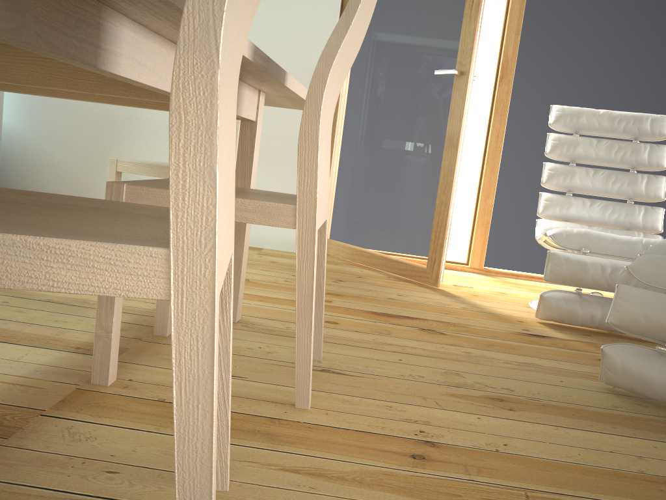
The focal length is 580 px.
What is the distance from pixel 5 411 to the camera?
108 centimetres

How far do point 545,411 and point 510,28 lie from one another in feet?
7.97

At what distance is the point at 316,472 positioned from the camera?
1005mm

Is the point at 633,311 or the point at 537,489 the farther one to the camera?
the point at 633,311

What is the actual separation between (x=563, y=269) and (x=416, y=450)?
1343 millimetres

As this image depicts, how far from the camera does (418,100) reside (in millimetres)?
2835

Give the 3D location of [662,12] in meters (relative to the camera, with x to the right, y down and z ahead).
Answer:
(1.81, -1.21, 3.16)

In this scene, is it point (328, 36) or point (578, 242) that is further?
point (328, 36)

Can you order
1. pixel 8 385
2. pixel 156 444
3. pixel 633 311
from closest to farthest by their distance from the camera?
1. pixel 156 444
2. pixel 8 385
3. pixel 633 311

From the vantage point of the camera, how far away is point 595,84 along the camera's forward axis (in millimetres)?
3227

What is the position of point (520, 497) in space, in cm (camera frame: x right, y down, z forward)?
(33, 46, 101)

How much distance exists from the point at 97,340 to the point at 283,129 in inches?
85.2

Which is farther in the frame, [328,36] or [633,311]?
[328,36]

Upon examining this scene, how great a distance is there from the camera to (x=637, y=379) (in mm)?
1534

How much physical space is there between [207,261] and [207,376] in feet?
0.37

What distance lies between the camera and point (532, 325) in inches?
89.7

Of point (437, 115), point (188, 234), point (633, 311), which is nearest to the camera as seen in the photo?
point (188, 234)

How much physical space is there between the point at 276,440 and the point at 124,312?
2.88 feet

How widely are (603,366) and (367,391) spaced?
2.34 feet

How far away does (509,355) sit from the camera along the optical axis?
1833 millimetres

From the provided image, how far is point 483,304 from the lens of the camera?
2.55 metres

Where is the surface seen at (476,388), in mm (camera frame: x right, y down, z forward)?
(374, 408, 1505)

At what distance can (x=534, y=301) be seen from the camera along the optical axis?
2.67m
